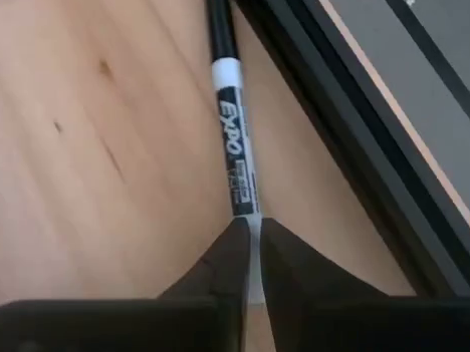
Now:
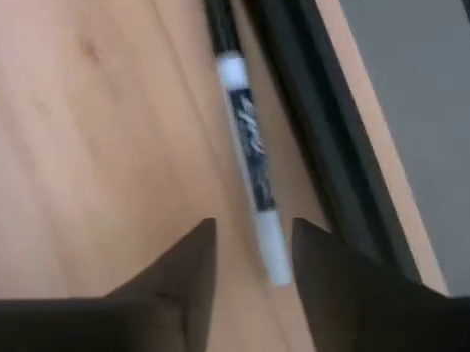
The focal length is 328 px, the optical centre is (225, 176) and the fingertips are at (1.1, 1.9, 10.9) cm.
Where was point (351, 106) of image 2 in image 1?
[373, 87]
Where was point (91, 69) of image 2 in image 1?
[107, 87]
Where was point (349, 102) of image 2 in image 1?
[370, 84]
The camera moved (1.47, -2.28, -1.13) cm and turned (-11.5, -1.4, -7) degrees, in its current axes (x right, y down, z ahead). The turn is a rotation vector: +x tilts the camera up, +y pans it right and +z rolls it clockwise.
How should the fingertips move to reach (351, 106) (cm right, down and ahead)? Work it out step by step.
Same point in image 1: (373, 87)
Lens distortion: small
Without the rotation = (373, 87) rotated by (11.5, 1.4, 7) degrees = (409, 31)
Shift in y = 31 - 106 = -75 px
Pixels from centre = 31 - 176 = -145 px
Depth = (focal length * move down - pixels from centre * move ahead) / shift = (328 * (-2.28) - (-145) * (-1.13)) / (-75) = (-747.84 - 163.85) / (-75) = -911.69 / (-75) = 12.2 cm
Right of the camera = (x - centre x) * depth / focal length = (351 - 225) * 12.2 / 328 = 4.7 cm
Down from the camera = (y - centre y) * depth / focal length = (106 - 176) * 12.2 / 328 = -2.6 cm
From the fingertips = (right, down, depth) - fingertips = (4.7, -2.6, 12.2) - (1.1, 1.9, 10.9) = (3.6, -4.5, 1.3) cm
Between the fingers? no
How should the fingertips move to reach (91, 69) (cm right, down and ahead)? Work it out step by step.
Same point in image 1: (107, 87)
Lens distortion: small
Without the rotation = (107, 87) rotated by (11.5, 1.4, 7) degrees = (123, -2)
Shift in y = -2 - 69 = -71 px
Pixels from centre = -2 - 176 = -178 px
Depth = (focal length * move down - pixels from centre * move ahead) / shift = (328 * (-2.28) - (-178) * (-1.13)) / (-71) = (-747.84 - 201.14) / (-71) = -948.98 / (-71) = 13.4 cm
Right of the camera = (x - centre x) * depth / focal length = (91 - 225) * 13.4 / 328 = -5.5 cm
Down from the camera = (y - centre y) * depth / focal length = (69 - 176) * 13.4 / 328 = -4.4 cm
From the fingertips = (right, down, depth) - fingertips = (-5.5, -4.4, 13.4) - (1.1, 1.9, 10.9) = (-6.6, -6.3, 2.5) cm
Between the fingers? no
